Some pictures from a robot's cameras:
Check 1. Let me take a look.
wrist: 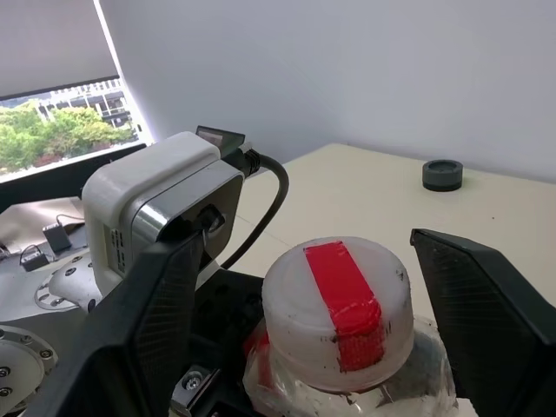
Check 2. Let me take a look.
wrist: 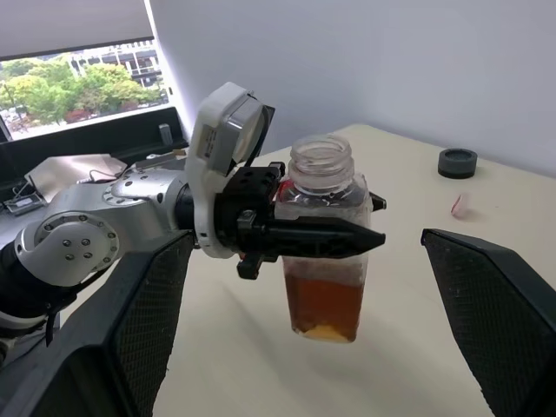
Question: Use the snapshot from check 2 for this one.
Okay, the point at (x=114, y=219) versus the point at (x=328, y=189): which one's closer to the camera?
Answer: point at (x=328, y=189)

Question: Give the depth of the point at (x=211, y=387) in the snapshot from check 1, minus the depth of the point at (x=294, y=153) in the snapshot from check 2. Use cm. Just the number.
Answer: -9

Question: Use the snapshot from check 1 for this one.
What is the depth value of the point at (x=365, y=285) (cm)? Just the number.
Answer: 8

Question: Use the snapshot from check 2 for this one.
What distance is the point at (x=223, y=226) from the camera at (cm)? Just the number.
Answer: 22

